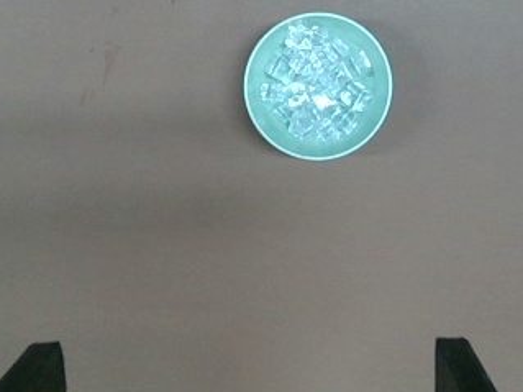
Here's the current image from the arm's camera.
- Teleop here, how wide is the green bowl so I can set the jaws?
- The green bowl: about 5.3 inches.
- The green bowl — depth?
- Somewhere near 23.7 inches.
